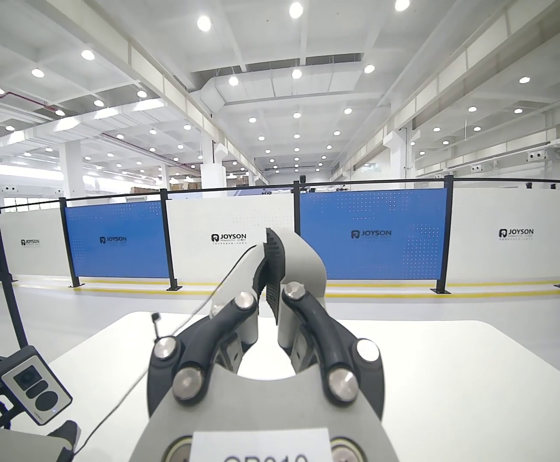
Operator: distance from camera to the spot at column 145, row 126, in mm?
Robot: 4457 mm
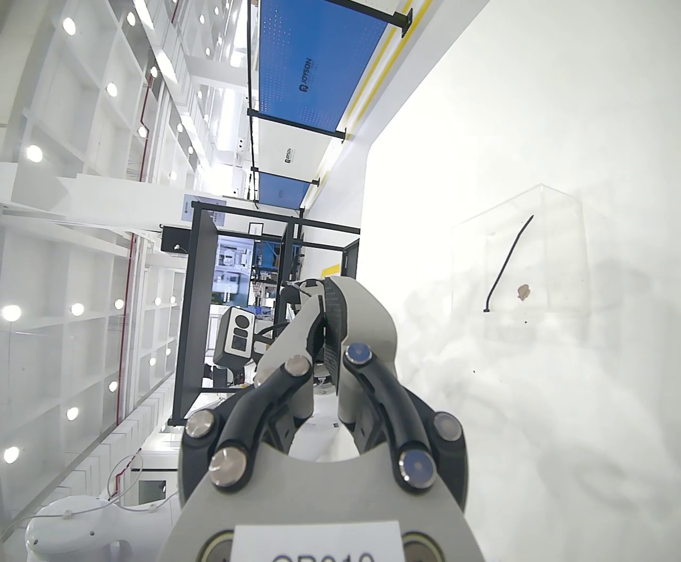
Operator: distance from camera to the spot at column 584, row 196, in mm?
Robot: 177 mm
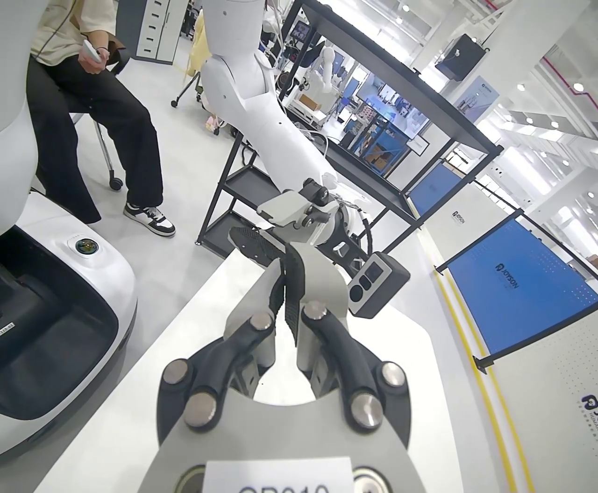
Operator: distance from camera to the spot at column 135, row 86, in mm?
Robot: 1706 mm
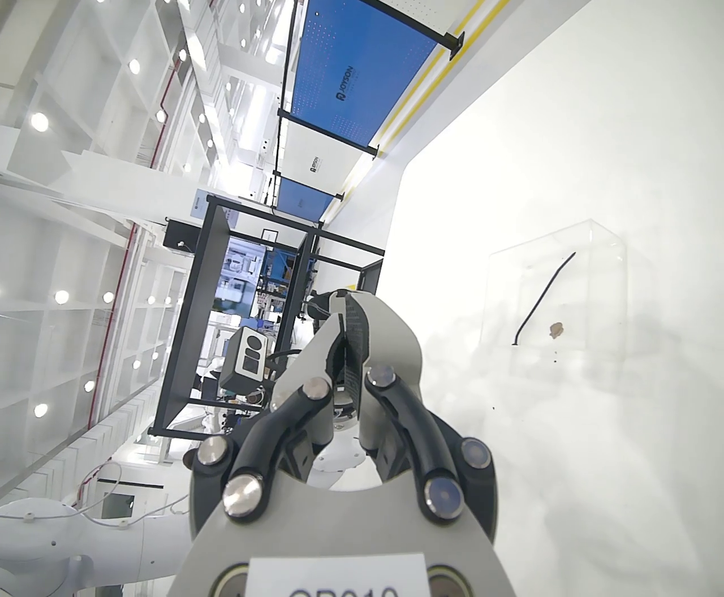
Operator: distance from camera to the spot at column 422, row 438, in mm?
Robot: 69 mm
